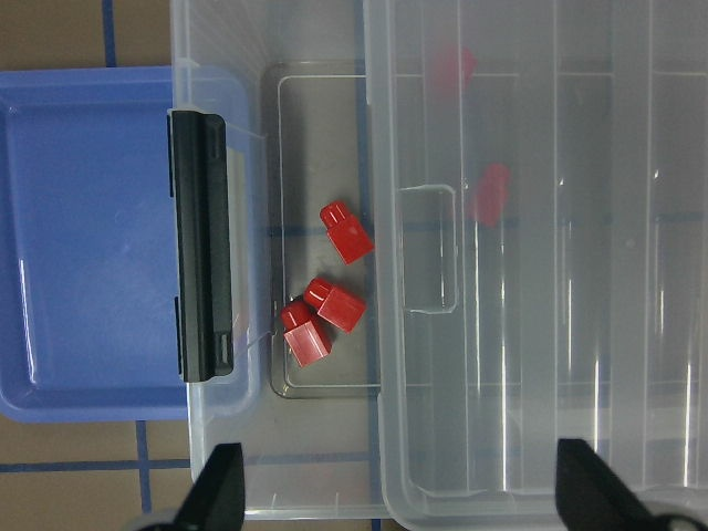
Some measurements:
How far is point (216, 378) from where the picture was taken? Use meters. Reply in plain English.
In this image, the depth of point (216, 378) is roughly 0.358 m.
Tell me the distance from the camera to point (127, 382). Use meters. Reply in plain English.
Point (127, 382) lies at roughly 0.522 m from the camera.
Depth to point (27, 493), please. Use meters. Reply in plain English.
Measured from the camera, point (27, 493) is 0.537 m away.
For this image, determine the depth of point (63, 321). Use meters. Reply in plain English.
The range from the camera to point (63, 321) is 0.515 m.
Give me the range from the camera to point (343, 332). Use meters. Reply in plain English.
The depth at point (343, 332) is 0.517 m.
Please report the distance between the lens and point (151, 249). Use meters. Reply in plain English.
In this image, the depth of point (151, 249) is roughly 0.508 m.
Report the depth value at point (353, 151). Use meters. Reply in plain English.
Point (353, 151) has a depth from the camera of 0.500 m.
